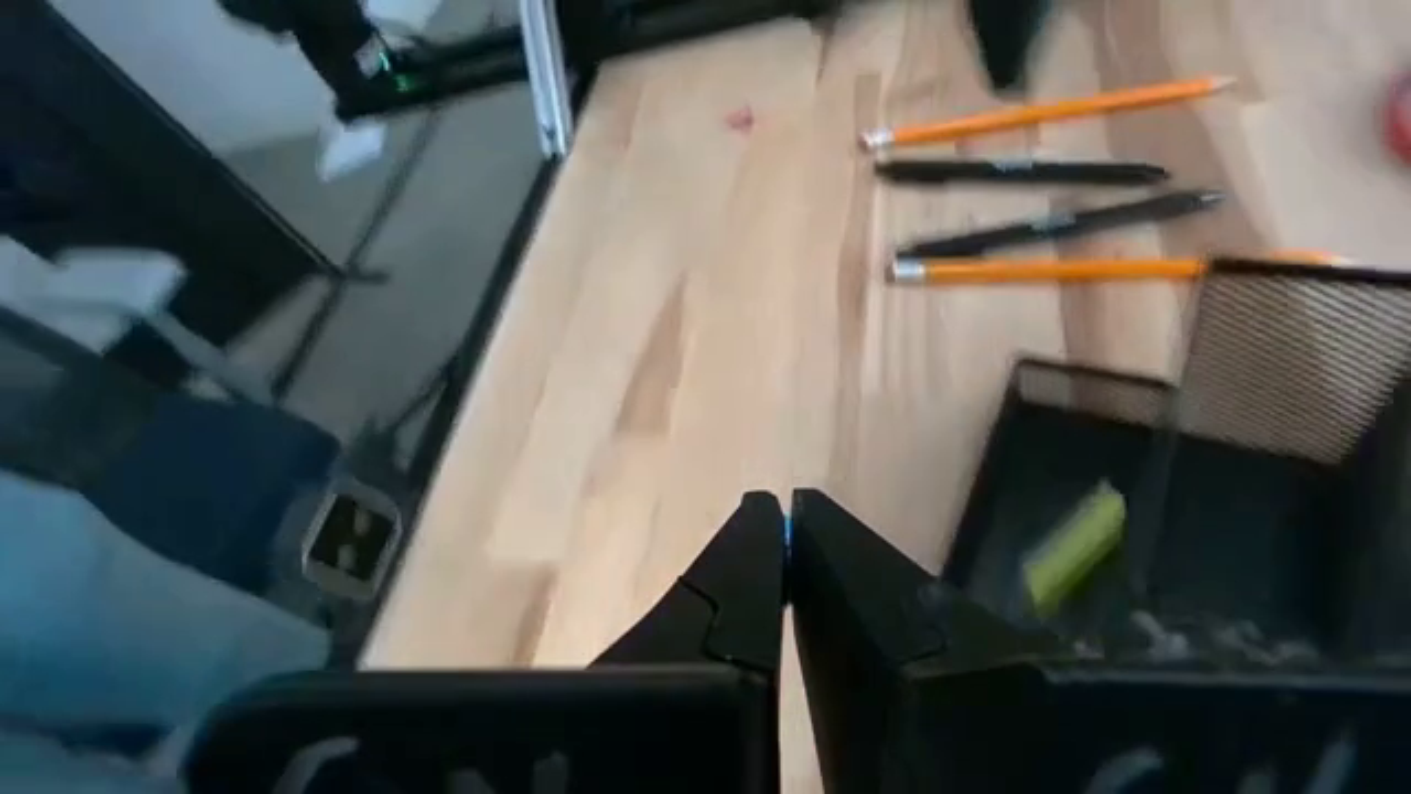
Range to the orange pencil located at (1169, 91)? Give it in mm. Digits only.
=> 366
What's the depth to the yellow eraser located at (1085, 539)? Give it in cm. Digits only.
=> 25.7
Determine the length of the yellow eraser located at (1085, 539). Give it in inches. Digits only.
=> 2.0
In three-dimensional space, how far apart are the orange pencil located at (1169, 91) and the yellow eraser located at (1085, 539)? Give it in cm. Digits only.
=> 25.6
